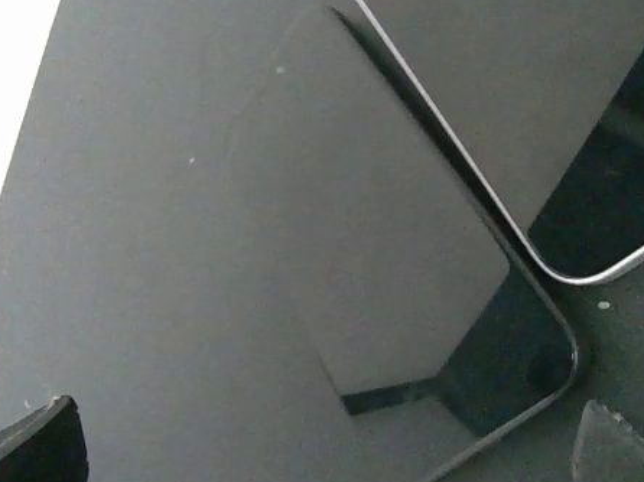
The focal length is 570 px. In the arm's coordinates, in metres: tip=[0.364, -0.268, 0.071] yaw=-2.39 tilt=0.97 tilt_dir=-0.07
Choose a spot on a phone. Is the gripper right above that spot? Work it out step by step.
Phone: pixel (438, 338)
Spot straight below the gripper: (508, 415)
Offset right in the image ≈ -0.020 m
Offset up in the image ≈ 0.018 m
Image right, in the arm's axes = (cos(yaw), sin(yaw)) = (cos(-2.39), sin(-2.39)) = (-0.731, -0.683)
Image up, in the arm's axes = (-sin(yaw), cos(yaw)) = (0.683, -0.731)
Move = offset right × image right + offset up × image up = -0.020 × (-0.731, -0.683) + 0.018 × (0.683, -0.731) = (0.027, 0.001) m
New position = tip + move = (0.364, -0.268) + (0.027, 0.001) = (0.391, -0.267) m
Distance to move = √(0.027² + 0.001²) = 0.027 m
Lined up (within 0.02 m)? 0.027 ≥ 0.02, so no
